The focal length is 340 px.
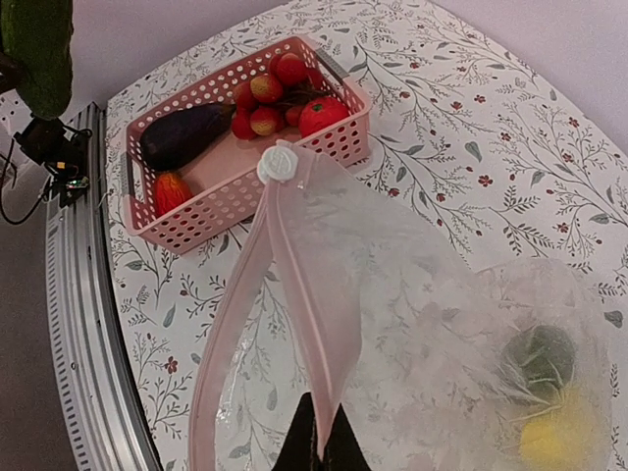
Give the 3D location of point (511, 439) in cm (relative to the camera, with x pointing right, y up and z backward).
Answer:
(17.2, -18.0, -21.9)

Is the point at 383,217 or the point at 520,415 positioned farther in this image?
the point at 383,217

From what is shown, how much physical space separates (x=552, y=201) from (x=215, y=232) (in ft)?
1.307

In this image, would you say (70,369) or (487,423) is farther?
(70,369)

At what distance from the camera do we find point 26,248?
480 mm

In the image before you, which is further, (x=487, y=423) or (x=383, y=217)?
(x=383, y=217)

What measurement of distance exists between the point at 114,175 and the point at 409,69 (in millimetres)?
510

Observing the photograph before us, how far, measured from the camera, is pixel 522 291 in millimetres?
278

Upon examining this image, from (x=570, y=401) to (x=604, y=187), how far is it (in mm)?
266

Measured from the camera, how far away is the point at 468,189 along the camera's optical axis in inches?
13.70

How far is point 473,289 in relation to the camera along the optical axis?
11.52 inches

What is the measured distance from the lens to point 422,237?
0.328 m

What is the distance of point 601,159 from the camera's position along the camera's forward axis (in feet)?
1.060

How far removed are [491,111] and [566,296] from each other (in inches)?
10.32

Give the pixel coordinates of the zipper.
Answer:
(291, 257)

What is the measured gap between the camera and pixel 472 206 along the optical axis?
0.339 meters

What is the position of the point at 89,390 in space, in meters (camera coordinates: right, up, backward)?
(-0.292, -0.203, -0.331)

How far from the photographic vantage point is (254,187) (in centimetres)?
34.6
